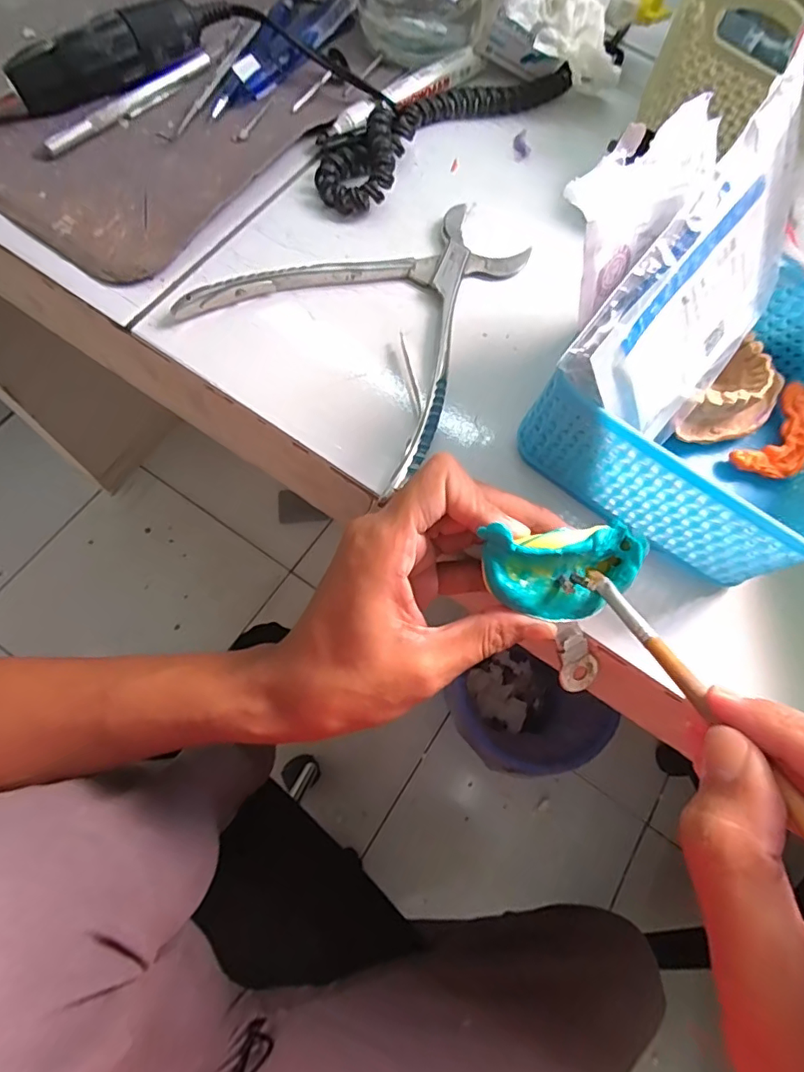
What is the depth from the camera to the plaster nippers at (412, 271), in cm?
27.9
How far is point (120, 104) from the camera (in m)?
0.30
